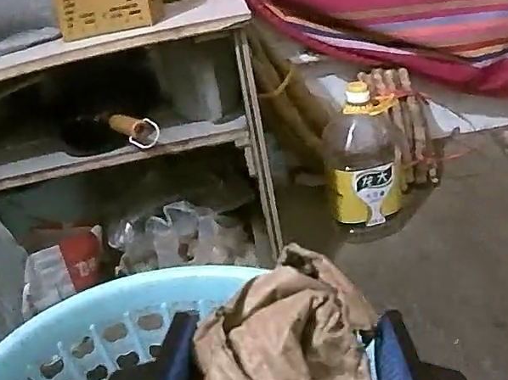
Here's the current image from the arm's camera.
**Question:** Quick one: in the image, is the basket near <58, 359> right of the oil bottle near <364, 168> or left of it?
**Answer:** left

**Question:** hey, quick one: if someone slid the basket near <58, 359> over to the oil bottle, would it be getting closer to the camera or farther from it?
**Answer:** farther

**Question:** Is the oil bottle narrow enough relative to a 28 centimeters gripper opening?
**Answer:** yes

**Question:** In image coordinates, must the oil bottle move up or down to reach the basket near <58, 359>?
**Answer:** down

